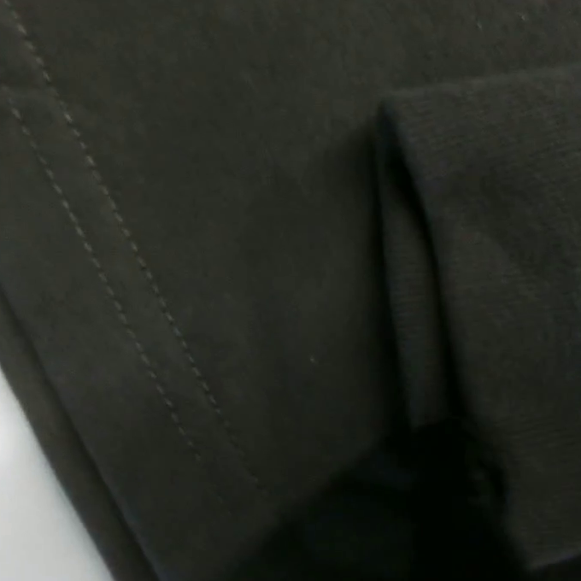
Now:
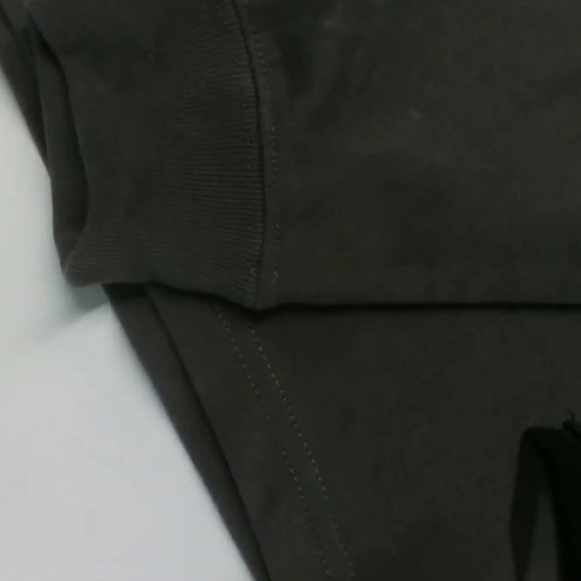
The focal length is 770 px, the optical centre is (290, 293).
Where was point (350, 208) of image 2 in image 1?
out of view
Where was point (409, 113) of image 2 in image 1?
out of view
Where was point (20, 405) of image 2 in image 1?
out of view
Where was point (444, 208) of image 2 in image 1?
out of view
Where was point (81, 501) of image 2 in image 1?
out of view
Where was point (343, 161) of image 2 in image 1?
out of view
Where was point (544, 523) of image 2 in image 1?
on the gripper
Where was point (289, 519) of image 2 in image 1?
out of view
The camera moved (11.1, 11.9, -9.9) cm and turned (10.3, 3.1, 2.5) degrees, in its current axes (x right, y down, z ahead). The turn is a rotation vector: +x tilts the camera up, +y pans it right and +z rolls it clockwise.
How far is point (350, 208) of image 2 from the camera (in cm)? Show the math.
Match in image 1: out of view, so can't triangulate
Estimated depth ≈ 21.7 cm
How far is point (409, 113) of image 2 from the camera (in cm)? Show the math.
Match in image 1: out of view, so can't triangulate
Estimated depth ≈ 22.4 cm
